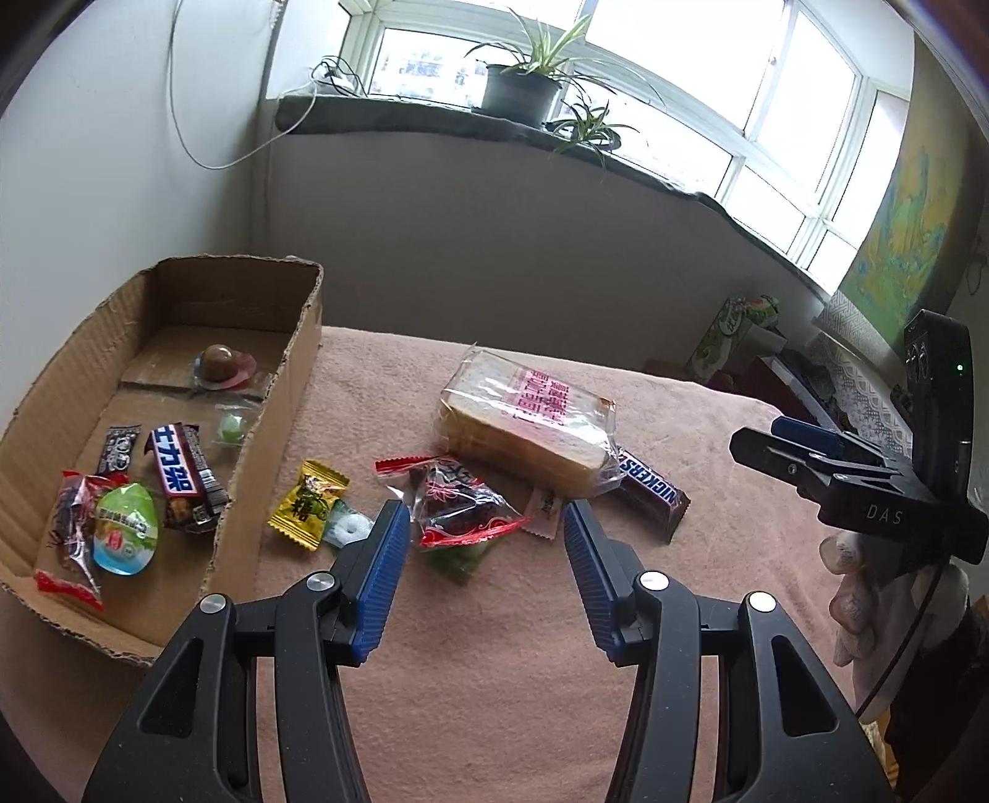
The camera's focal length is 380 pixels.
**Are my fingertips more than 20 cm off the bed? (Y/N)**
N

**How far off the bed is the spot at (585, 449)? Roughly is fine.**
4 cm

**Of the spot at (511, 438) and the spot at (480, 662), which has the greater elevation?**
the spot at (511, 438)

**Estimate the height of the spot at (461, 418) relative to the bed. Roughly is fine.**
4 cm

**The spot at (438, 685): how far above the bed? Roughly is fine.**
0 cm

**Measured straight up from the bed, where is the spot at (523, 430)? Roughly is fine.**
4 cm

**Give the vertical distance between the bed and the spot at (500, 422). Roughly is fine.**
4 cm

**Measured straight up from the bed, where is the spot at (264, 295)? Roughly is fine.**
4 cm

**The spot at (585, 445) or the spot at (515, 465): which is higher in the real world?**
the spot at (585, 445)

